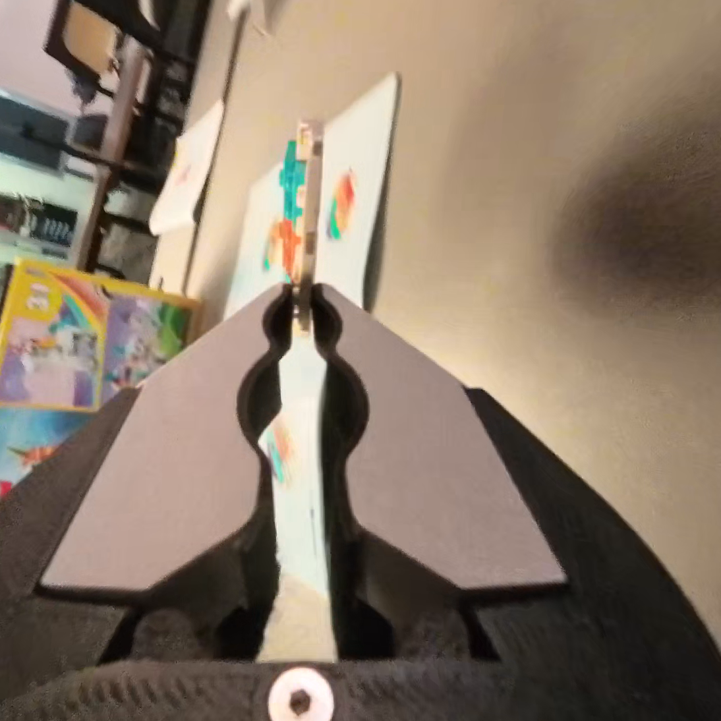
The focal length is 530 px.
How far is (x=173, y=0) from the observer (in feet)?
6.371

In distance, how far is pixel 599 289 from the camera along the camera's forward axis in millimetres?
154

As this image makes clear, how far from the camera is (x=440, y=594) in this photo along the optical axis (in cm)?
6.7

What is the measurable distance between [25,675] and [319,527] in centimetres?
17.6

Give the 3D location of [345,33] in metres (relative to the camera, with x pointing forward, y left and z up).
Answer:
(0.320, 0.011, 0.202)

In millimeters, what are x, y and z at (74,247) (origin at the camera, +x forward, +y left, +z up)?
(2321, 1339, 533)

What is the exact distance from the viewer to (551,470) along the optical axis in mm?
84

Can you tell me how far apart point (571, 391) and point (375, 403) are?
82 millimetres

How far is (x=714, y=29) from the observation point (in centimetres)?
14.3

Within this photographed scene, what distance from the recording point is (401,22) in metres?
0.270

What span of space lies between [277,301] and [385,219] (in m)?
0.138

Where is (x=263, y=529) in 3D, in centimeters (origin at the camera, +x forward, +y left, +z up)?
(7.4, 1.4, -2.3)

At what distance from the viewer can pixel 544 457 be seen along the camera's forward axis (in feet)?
0.284

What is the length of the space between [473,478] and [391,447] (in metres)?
0.013

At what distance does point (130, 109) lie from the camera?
2.090 metres

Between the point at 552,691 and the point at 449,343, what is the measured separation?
0.148 metres

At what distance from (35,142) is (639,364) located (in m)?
2.273

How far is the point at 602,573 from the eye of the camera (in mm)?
71
